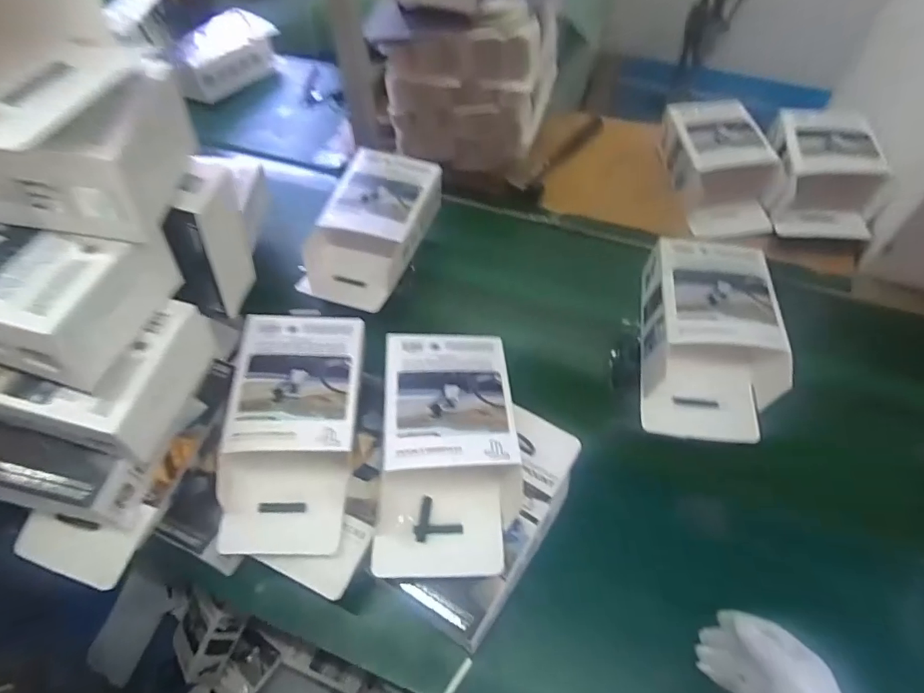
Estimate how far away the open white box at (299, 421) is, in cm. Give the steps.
Edge pixels: (300, 316), (274, 557)
Actual size: about 26.8 cm
Apparent size = sqrt((300 - 274)^2 + (557 - 316)^2) = 242 px
Focal length: about 490 px
Depth = focal length * actual size / apparent size = 490 * 26.8 / 242 = 54.3 cm
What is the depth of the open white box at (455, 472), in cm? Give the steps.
Edge pixels: (460, 335), (442, 579)
Actual size: about 26.2 cm
Apparent size = sqrt((460 - 442)^2 + (579 - 335)^2) = 245 px
Depth = focal length * actual size / apparent size = 490 * 26.2 / 245 = 52.4 cm
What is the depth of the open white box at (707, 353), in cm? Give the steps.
Edge pixels: (715, 242), (715, 442)
Actual size: about 25.0 cm
Apparent size = 442 - 242 = 200 px
Depth = focal length * actual size / apparent size = 490 * 25.0 / 200 = 61.2 cm
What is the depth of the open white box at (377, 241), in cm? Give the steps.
Edge pixels: (406, 156), (333, 303)
Actual size: about 24.4 cm
Apparent size = sqrt((406 - 333)^2 + (303 - 156)^2) = 164 px
Depth = focal length * actual size / apparent size = 490 * 24.4 / 164 = 72.9 cm
